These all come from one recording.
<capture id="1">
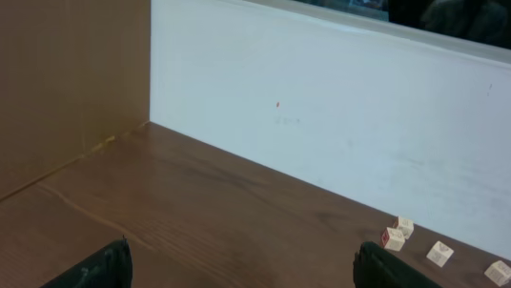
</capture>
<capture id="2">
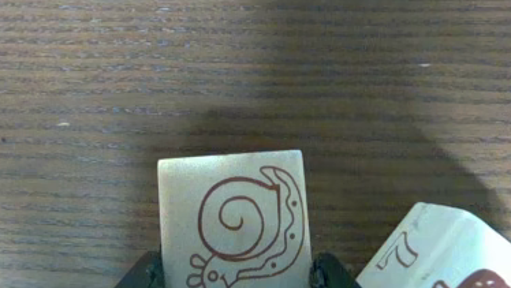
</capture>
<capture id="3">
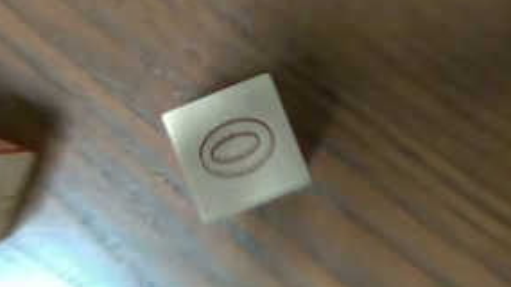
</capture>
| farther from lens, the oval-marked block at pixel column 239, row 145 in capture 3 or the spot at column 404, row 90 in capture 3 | the spot at column 404, row 90 in capture 3 |
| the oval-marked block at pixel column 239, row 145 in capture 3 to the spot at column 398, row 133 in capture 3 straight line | 0.056 m |
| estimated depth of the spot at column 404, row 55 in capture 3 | 0.175 m |
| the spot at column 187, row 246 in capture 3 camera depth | 0.177 m |
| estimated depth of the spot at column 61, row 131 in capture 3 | 0.176 m |
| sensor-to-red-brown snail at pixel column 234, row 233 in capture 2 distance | 0.089 m |
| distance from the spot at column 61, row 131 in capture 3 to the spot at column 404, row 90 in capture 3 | 0.105 m |
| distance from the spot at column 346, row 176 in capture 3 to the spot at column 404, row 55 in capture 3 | 0.041 m |
